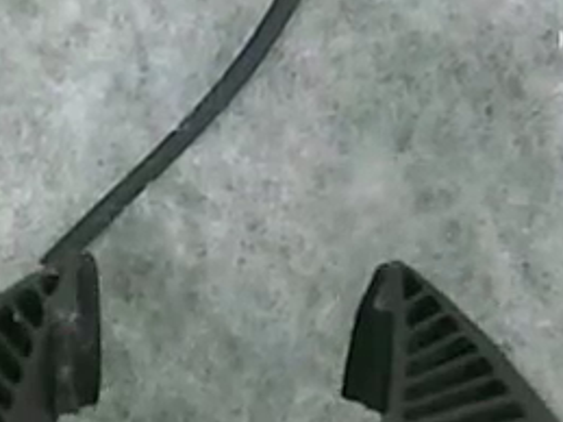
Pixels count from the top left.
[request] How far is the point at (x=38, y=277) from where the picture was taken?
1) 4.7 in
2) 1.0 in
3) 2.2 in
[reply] 1
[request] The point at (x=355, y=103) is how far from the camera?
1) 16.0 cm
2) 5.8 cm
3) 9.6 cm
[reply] 1
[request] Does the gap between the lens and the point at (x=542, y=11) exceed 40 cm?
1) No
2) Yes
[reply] 1
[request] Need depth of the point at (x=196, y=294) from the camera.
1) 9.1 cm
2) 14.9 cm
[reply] 2
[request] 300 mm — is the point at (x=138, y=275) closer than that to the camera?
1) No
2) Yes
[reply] 2
